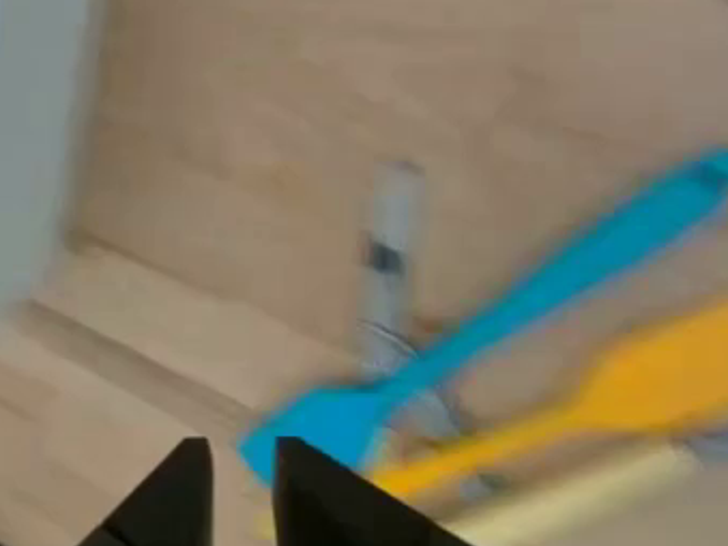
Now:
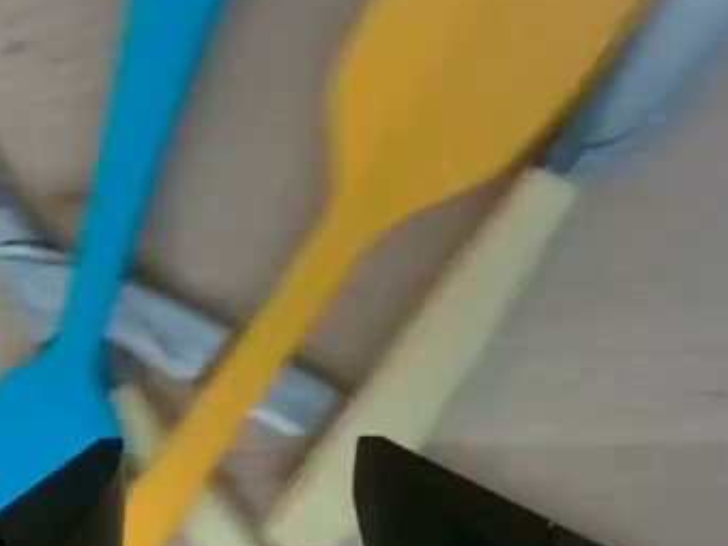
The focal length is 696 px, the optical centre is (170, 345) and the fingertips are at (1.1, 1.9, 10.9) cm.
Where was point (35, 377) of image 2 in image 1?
[341, 399]
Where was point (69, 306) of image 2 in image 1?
[393, 377]
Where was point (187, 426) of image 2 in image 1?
[410, 467]
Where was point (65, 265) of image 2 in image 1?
[408, 356]
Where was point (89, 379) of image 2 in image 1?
[374, 417]
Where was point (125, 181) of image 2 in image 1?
[482, 337]
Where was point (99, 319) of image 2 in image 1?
[404, 392]
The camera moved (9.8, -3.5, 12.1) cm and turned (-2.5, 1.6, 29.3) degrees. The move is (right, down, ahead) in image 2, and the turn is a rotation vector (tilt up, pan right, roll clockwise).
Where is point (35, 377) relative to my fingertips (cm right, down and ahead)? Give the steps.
In image 1: (341, 399)
Lens distortion: small
Corrected for the turn = (341, 399) rotated by (2.5, -1.6, -29.3) degrees = (318, 284)
Shift in x = 318 − 35 = 283 px
Pixels from centre = 318 − 170 = 148 px
Depth = (focal length × move right − pixels from centre × move ahead) ÷ shift = (696 × 9.8 − 148 × 12.1) ÷ 283 = (6820.8 − 1790.8) ÷ 283 = 5030 ÷ 283 = 17.8 cm
Right of the camera = (x − centre x) × depth ÷ focal length = (35 − 170) × 17.8 ÷ 696 = -3.5 cm
Down from the camera = (y − centre y) × depth ÷ focal length = (377 − 345) × 17.8 ÷ 696 = 0.8 cm
From the fingertips = (right, down, depth) − fingertips = (-3.5, 0.8, 17.8) − (1.1, 1.9, 10.9) = (-4.6, -1.1, 6.9) cm
Between the fingers? no
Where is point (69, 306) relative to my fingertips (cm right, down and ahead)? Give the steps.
In image 1: (393, 377)
Lens distortion: small
Corrected for the turn = (393, 377) rotated by (2.5, -1.6, -29.3) degrees = (353, 240)
Shift in x = 353 − 69 = 284 px
Pixels from centre = 353 − 170 = 183 px
Depth = (focal length × move right − pixels from centre × move ahead) ÷ shift = (696 × 9.8 − 183 × 12.1) ÷ 284 = (6820.8 − 2214.3) ÷ 284 = 4606.5 ÷ 284 = 16.2 cm
Right of the camera = (x − centre x) × depth ÷ focal length = (69 − 170) × 16.2 ÷ 696 = -2.4 cm
Down from the camera = (y − centre y) × depth ÷ focal length = (306 − 345) × 16.2 ÷ 696 = -0.9 cm
From the fingertips = (right, down, depth) − fingertips = (-2.4, -0.9, 16.2) − (1.1, 1.9, 10.9) = (-3.5, -2.8, 5.3) cm
Between the fingers? no
